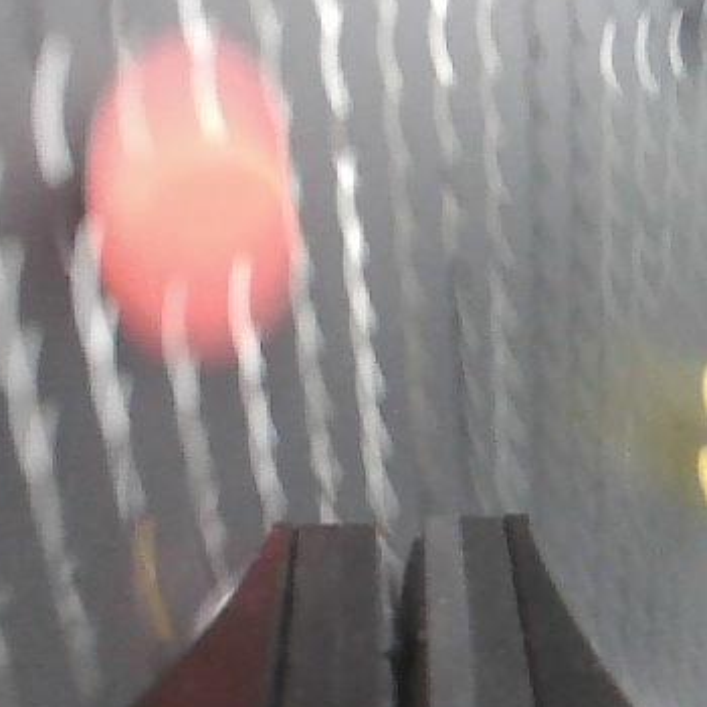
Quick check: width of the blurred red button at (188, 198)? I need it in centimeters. 3.7 centimeters.
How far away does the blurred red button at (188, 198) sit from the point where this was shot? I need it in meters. 0.177 meters.
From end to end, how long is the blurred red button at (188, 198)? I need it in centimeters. 6.4 centimeters.
